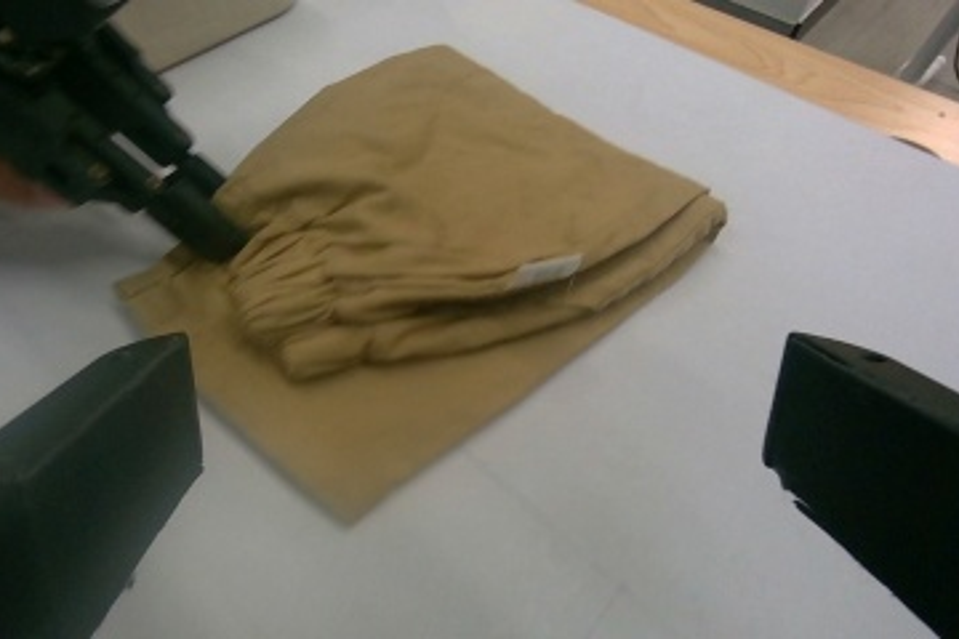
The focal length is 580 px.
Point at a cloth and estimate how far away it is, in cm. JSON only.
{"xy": [470, 232], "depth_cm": 25.1}
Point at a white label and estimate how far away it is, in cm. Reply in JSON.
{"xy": [552, 270], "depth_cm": 23.1}
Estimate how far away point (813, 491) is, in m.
0.08
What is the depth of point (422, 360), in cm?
23.2
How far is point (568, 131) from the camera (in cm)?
29.6
